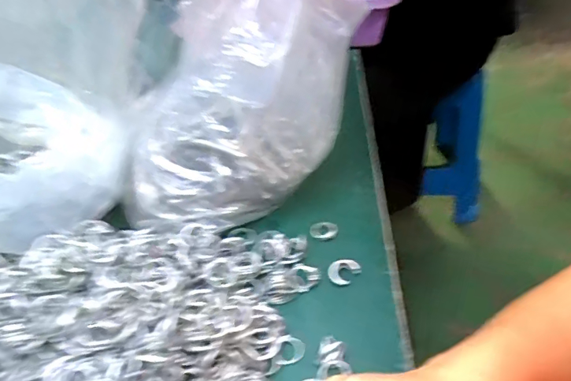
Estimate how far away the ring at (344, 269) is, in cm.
41.8
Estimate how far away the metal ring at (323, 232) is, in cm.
46.0
